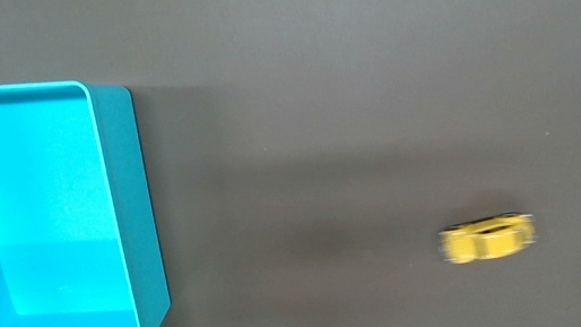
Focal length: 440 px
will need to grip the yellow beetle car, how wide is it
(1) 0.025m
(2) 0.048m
(2)
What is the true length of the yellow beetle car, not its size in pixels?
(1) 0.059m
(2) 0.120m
(2)
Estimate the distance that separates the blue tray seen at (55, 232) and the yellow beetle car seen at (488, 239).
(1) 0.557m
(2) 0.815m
(1)
